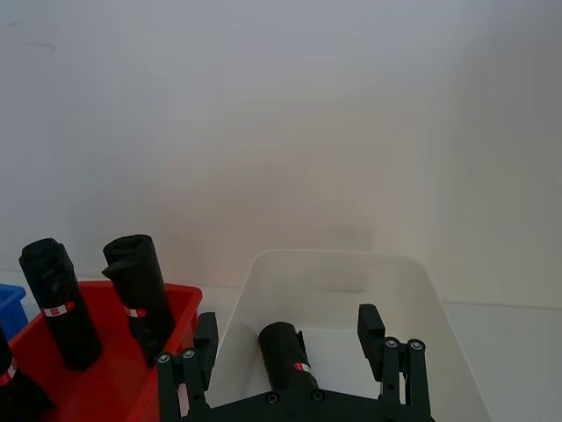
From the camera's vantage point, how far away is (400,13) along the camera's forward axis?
0.346 m

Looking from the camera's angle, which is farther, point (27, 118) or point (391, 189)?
point (27, 118)

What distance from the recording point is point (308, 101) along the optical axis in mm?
399

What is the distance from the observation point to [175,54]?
1.316 ft

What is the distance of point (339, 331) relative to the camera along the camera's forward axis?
0.438m

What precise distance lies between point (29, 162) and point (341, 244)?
1.512 feet

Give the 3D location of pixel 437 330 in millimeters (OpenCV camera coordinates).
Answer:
(146, 110, 318)

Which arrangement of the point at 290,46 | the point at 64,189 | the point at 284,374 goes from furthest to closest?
the point at 64,189 > the point at 290,46 > the point at 284,374

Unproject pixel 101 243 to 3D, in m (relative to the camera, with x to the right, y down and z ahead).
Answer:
(-0.282, 0.050, 0.542)

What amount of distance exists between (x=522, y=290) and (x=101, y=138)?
23.71 inches

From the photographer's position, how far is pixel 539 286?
0.453 metres

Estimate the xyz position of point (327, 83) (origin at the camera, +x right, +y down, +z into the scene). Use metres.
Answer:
(0.053, -0.144, 0.387)

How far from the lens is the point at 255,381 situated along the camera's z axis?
14.59 inches

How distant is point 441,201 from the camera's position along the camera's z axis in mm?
427

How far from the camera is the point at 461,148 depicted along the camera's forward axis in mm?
394

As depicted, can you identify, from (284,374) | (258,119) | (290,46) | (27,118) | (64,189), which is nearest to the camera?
(284,374)

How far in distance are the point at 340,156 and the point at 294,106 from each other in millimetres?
81

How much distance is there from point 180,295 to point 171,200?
5.45 inches

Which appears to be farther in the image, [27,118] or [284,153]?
[27,118]

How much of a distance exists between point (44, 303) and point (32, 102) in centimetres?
27.2

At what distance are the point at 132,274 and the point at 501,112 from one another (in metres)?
0.420

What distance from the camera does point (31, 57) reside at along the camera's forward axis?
428 mm

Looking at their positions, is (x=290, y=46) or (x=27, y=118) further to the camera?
(x=27, y=118)
